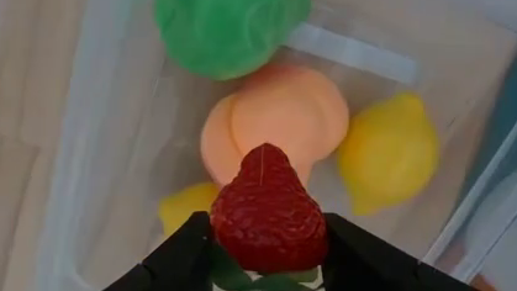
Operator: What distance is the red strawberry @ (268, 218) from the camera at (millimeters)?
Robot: Approx. 89 millimeters.
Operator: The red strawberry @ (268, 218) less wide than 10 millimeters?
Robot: No.
